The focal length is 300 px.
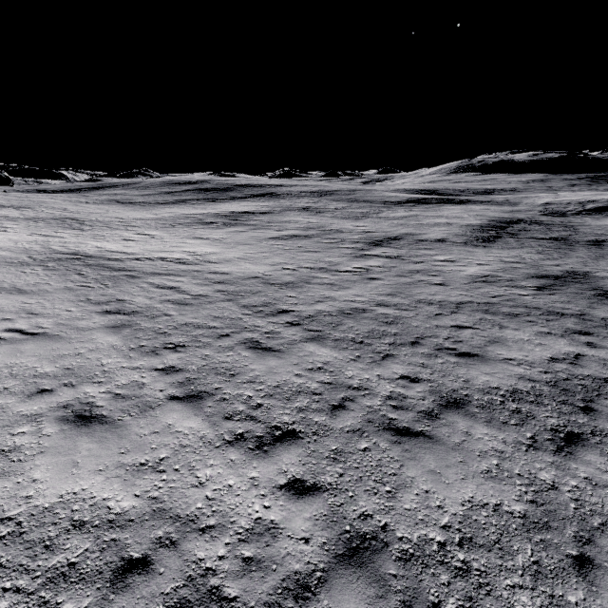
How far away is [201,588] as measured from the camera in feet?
11.5

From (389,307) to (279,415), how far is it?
7.31 m

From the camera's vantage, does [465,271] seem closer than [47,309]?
No

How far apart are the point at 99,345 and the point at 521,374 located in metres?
11.1

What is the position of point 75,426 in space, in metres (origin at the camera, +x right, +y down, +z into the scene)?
(-4.00, 2.14, 5.32)

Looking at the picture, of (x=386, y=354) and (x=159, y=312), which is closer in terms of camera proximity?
(x=386, y=354)

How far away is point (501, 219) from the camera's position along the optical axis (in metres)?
32.6

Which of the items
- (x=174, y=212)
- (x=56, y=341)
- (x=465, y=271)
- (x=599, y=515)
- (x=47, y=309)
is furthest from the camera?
(x=174, y=212)

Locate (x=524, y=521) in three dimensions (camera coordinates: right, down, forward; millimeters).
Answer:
(3355, 3297, 4617)

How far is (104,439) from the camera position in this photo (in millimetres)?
5156

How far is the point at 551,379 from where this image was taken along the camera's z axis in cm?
801

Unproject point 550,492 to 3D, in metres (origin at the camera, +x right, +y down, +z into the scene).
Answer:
(4.12, 3.15, 5.09)

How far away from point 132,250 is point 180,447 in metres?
16.8

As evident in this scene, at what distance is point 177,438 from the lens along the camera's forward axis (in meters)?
5.41

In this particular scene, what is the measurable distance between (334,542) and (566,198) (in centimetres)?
6198

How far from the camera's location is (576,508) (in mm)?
4855

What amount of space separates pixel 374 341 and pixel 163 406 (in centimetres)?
607

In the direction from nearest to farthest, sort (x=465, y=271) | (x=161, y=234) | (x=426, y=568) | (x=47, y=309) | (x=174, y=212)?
(x=426, y=568), (x=47, y=309), (x=465, y=271), (x=161, y=234), (x=174, y=212)

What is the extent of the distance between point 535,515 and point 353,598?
3187mm

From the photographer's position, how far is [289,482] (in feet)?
16.1

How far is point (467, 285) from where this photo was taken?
14781mm

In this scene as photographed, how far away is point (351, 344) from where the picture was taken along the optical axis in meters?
9.18

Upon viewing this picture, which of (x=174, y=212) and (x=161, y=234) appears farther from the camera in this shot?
(x=174, y=212)
